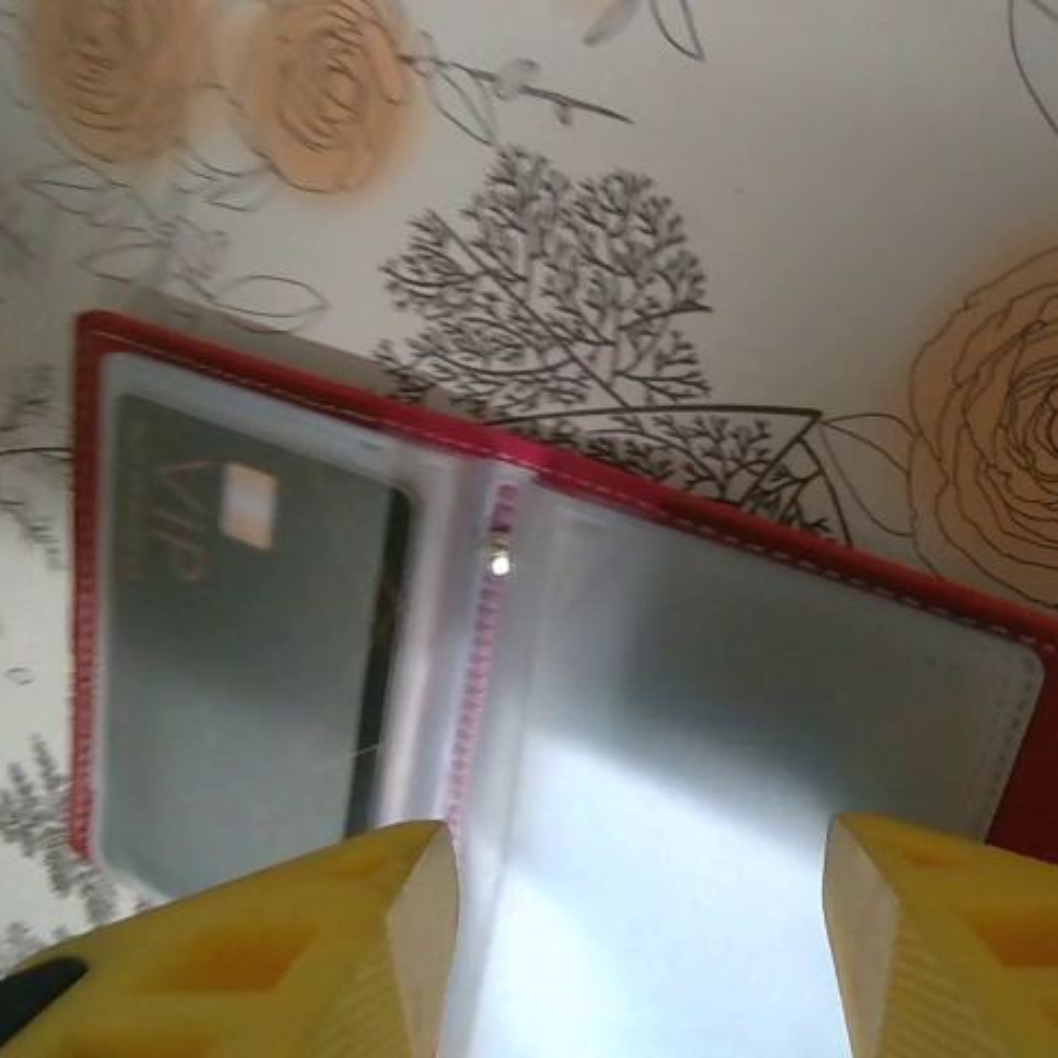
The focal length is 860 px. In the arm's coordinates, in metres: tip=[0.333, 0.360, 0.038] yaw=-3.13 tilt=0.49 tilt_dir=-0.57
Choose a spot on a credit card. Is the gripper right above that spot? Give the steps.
Credit card: pixel (250, 618)
Where the gripper would land: (696, 784)
Gap right in the picture ≈ -0.067 m
Gap up in the picture ≈ 0.017 m
Picture right, in the arm's axes = (cos(yaw), sin(yaw)) = (cos(-3.13), sin(-3.13)) = (-1.000, -0.012)
Picture up, in the arm's axes = (-sin(yaw), cos(yaw)) = (0.012, -1.000)
Move = gap right · picture right + gap up · picture up = -0.067 · (-1.000, -0.012) + 0.017 · (0.012, -1.000) = (0.067, -0.016) m
Target = tip + move = (0.333, 0.360) + (0.067, -0.016) = (0.400, 0.344) m
Length of the move = √(0.067² + (-0.016)²) = 0.069 m
Lined up (within 0.02 m)? 0.069 ≥ 0.02, so no
